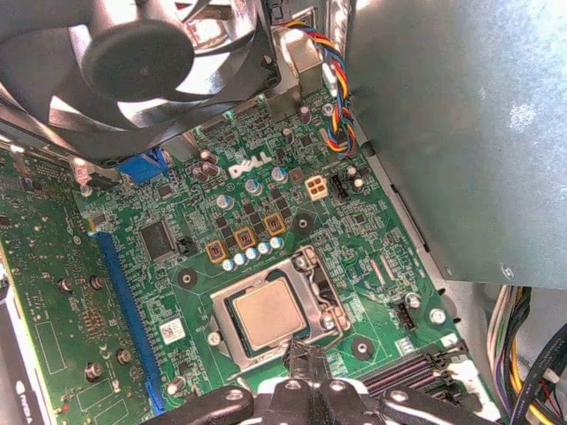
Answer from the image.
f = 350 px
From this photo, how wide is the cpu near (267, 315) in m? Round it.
0.03 m

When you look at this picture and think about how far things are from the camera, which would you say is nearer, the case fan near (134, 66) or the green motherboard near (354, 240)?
the case fan

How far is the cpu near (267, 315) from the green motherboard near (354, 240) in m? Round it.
0.07 m

